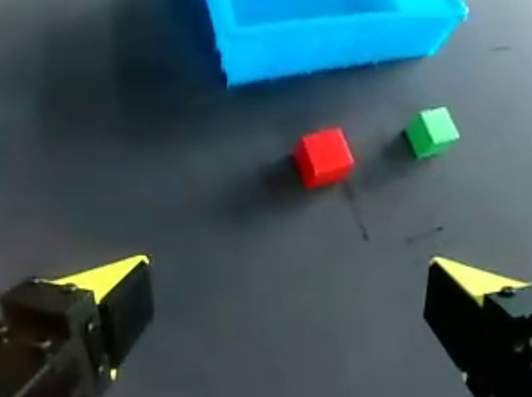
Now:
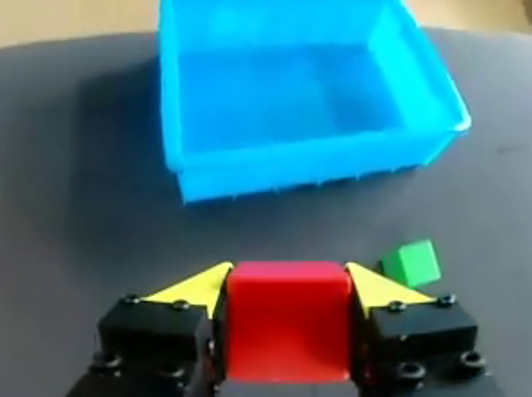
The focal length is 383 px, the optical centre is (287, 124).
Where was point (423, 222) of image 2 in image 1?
[438, 96]
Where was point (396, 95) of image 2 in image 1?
out of view
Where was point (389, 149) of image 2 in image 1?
[404, 29]
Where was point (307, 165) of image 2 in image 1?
[338, 42]
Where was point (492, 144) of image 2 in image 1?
[486, 44]
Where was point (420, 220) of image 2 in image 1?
[434, 95]
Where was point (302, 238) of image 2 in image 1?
[336, 110]
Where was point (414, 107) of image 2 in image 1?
[417, 6]
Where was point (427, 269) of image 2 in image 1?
[447, 130]
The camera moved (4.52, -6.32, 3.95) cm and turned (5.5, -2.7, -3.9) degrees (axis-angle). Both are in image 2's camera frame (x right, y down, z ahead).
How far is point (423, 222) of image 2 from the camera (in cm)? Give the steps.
Same point in image 1: (438, 96)
Lens distortion: too large to triangulate
Depth ≈ 29.9 cm
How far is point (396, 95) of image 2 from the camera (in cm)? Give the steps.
Same point in image 1: out of view, so can't triangulate
Depth ≈ 36.5 cm
